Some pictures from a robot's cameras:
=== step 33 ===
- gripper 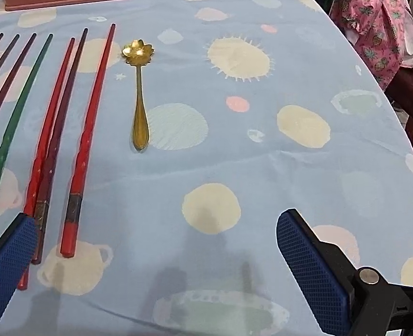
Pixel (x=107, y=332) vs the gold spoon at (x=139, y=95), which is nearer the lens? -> pixel (x=107, y=332)
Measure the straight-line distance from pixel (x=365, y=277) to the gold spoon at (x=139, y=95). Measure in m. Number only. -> 0.206
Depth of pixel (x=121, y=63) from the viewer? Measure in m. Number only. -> 0.247
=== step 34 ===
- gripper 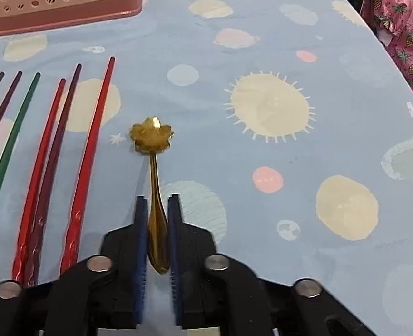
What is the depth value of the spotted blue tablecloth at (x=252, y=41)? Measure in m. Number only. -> 0.257
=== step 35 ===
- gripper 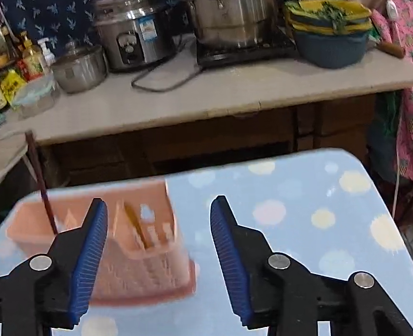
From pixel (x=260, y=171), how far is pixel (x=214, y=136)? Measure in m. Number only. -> 0.321
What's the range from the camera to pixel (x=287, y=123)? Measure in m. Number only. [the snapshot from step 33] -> 0.232
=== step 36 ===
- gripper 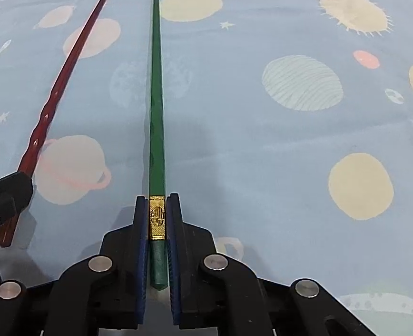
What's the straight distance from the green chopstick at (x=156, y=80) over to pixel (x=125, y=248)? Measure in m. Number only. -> 0.111
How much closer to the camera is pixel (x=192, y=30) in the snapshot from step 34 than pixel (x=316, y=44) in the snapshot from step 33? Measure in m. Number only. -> 0.049
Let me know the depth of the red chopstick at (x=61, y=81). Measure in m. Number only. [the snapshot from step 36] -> 0.169
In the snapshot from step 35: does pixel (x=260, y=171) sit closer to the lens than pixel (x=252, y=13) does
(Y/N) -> Y
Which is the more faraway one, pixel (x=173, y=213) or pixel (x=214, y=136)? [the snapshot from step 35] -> pixel (x=214, y=136)
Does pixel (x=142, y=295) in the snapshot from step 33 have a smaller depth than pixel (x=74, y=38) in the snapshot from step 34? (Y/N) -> Y
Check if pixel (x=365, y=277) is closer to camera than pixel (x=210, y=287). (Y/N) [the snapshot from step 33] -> Y
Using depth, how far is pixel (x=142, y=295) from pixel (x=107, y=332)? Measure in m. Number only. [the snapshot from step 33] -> 0.029
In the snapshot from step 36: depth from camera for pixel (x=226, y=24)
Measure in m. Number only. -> 0.192
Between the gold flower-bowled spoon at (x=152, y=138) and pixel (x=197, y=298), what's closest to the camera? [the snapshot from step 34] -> pixel (x=197, y=298)
